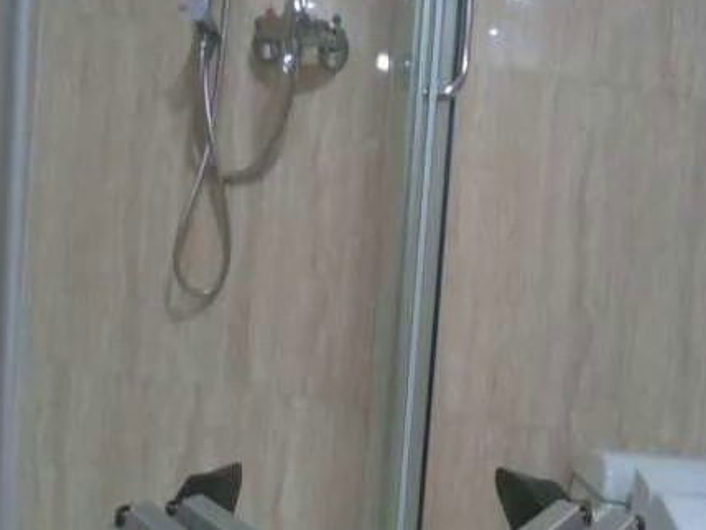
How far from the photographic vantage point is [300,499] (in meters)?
1.140

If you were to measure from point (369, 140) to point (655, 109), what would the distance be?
0.657 meters

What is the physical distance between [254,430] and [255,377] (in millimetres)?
86

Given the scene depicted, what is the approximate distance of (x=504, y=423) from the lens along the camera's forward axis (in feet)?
3.851

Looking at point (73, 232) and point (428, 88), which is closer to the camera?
point (428, 88)

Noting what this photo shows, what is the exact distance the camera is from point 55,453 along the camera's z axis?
1.116 metres

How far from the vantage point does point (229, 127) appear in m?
1.180

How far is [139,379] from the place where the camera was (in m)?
1.137

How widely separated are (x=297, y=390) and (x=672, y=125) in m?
0.962

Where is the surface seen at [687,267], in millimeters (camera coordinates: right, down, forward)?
(763, 5, 1216)

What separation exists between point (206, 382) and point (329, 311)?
0.293 meters

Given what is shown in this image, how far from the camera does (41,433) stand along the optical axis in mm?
1116

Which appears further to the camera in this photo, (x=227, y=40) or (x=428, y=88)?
(x=227, y=40)

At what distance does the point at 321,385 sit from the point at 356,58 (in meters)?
0.550

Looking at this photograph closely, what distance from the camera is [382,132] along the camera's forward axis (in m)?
1.188

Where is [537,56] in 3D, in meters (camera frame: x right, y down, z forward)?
(0.419, -0.352, 1.227)

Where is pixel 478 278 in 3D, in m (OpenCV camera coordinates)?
(0.282, 0.024, 1.193)

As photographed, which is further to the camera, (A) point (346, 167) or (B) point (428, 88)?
(A) point (346, 167)

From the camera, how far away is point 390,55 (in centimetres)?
115.2

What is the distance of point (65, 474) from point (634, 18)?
147.6 centimetres

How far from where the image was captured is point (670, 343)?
120.3 centimetres
